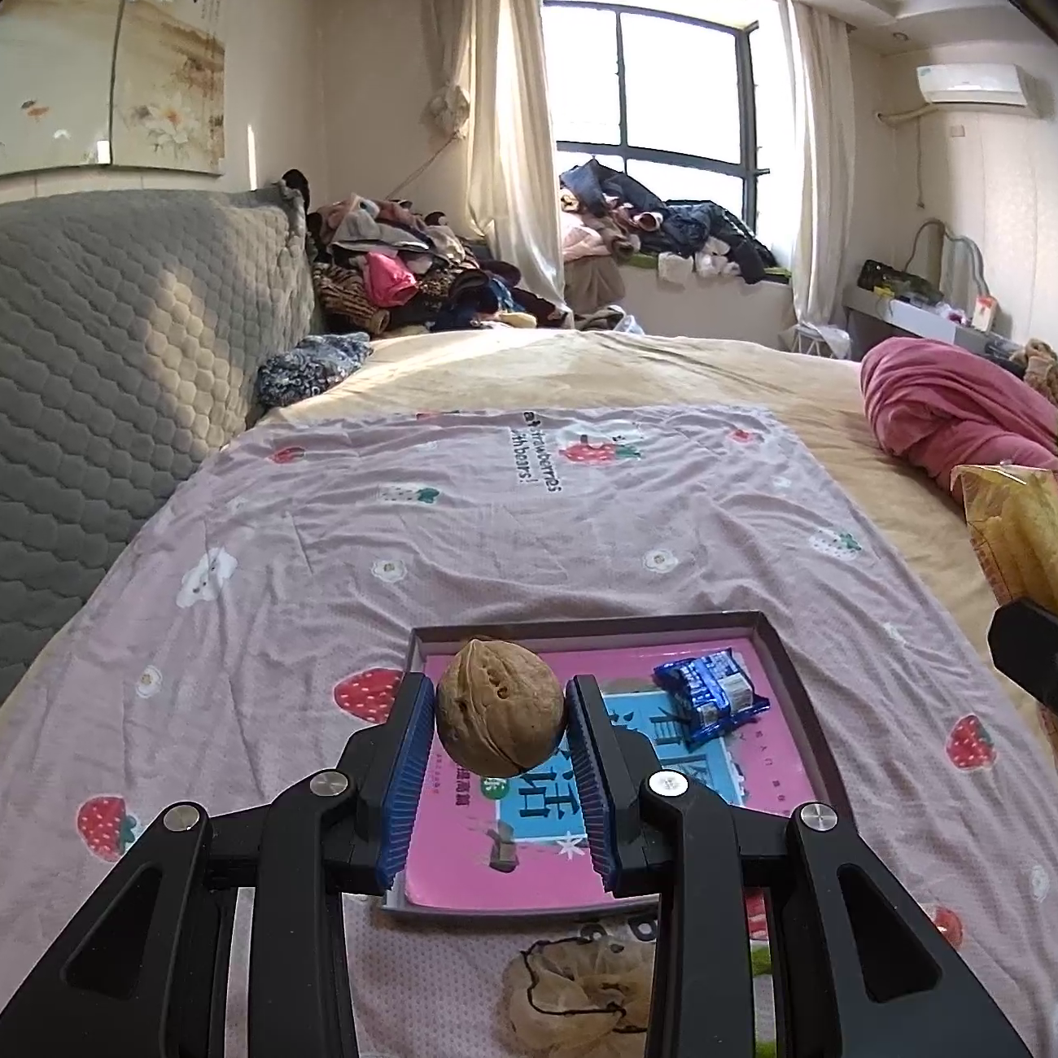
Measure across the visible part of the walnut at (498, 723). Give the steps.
Physical span ≈ 3.4 cm
Edges: (497, 777), (502, 640)
Span in pixels = √((502 - 497)² + (777 - 640)²) = 137 px
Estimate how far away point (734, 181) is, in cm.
241.3
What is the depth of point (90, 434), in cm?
53.4
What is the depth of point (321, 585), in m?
0.485
